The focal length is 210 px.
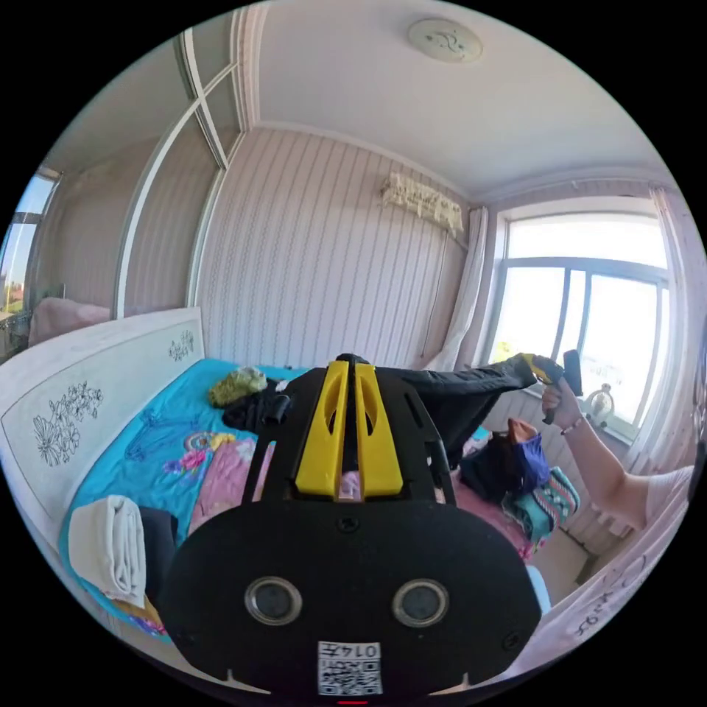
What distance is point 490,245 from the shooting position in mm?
2226

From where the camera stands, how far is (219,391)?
4.055ft

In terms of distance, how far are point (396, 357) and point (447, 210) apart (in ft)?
6.74

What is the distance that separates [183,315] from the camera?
1.37 metres

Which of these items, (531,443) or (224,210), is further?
(224,210)

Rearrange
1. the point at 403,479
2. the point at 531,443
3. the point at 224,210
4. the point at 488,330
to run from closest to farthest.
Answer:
the point at 403,479 < the point at 531,443 < the point at 224,210 < the point at 488,330

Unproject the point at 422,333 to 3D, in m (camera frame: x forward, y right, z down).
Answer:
(2.682, 0.858, -0.343)

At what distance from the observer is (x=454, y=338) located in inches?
97.30

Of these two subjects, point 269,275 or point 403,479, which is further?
point 269,275

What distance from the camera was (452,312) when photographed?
273.9cm

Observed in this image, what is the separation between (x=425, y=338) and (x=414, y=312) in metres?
0.40

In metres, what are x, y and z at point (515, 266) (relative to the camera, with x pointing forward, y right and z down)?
(2.096, 2.080, -1.220)

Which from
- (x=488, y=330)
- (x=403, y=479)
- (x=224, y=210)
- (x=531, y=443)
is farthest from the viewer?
(x=488, y=330)

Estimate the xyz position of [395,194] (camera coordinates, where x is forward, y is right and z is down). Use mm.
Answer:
(1884, 416, -1848)

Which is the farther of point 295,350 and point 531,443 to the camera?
point 295,350

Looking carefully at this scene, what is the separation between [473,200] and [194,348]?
13.478 feet

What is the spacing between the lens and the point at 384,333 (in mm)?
2513

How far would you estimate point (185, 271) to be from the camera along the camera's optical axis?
1563mm

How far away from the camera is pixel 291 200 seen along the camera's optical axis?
1.73 meters

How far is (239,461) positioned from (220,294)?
5.683 ft

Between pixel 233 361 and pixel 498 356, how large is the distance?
311.6 cm

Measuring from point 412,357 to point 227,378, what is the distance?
2.19 meters

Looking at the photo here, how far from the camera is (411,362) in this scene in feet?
9.06
